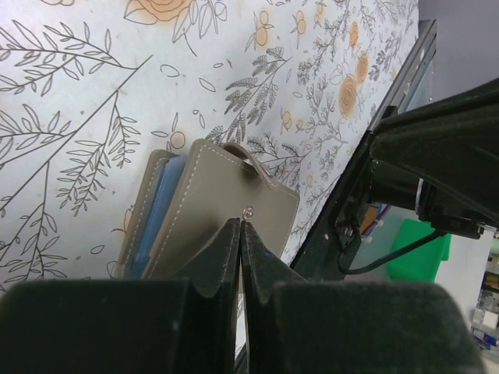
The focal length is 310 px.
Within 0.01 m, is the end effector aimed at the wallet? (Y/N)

N

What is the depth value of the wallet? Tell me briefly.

The depth of the wallet is 0.140 m.

